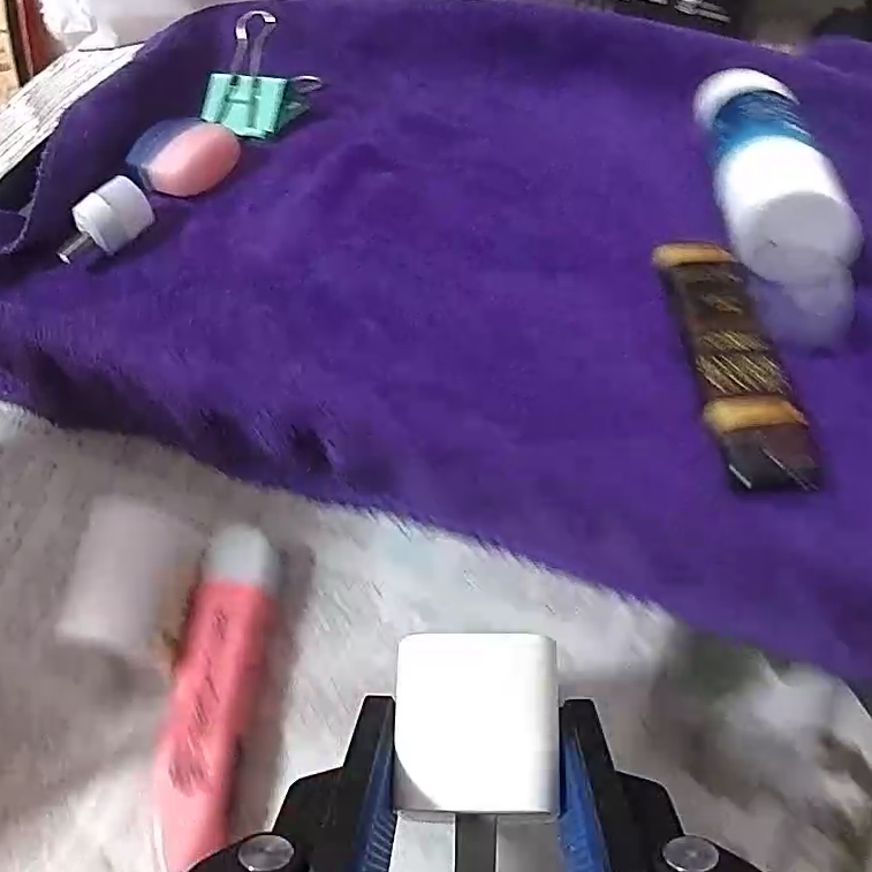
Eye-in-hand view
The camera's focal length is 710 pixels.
Suppose someone at the camera is told the white charger block at (474, 699) is leftward of the brown tube at (749, 408). Were they told the truth?
yes
If someone named the wrong side of the brown tube at (749, 408) for the white charger block at (474, 699) from the camera's view, which side would the error say: right or left?
right
If the image is revealed gradually from the bottom up, which of the white charger block at (474, 699) or the brown tube at (749, 408) appears first?
the white charger block
